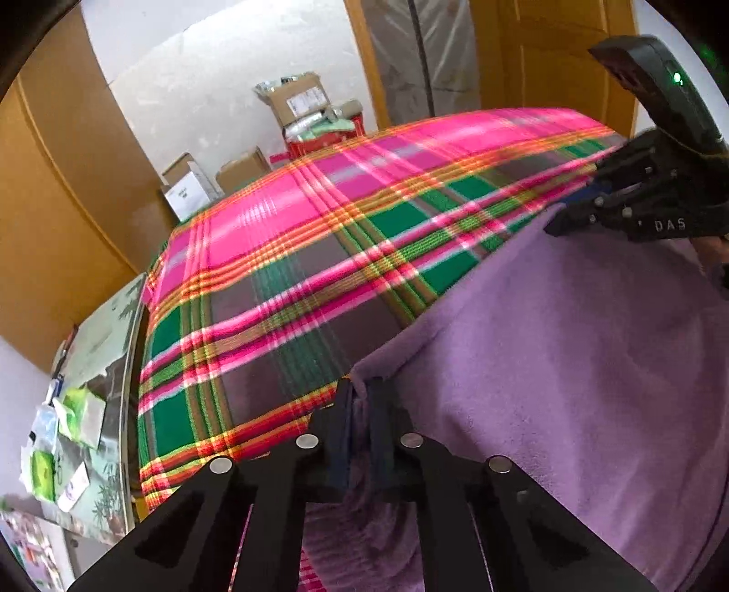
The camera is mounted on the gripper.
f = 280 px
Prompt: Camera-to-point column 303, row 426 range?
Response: Point column 303, row 426 lies at roughly 13.1 cm from the camera.

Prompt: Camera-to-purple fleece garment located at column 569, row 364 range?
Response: The purple fleece garment located at column 569, row 364 lies at roughly 11.4 cm from the camera.

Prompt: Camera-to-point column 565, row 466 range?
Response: Point column 565, row 466 lies at roughly 8.7 cm from the camera.

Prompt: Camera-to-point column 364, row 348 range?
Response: Point column 364, row 348 lies at roughly 15.0 cm from the camera.

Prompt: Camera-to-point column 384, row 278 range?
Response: Point column 384, row 278 lies at roughly 17.5 cm from the camera.

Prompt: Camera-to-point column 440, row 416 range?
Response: Point column 440, row 416 lies at roughly 11.6 cm from the camera.

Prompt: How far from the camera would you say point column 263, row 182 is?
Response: Point column 263, row 182 sits 30.2 cm from the camera.

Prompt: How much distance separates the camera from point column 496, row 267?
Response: The camera depth at point column 496, row 267 is 15.4 cm.

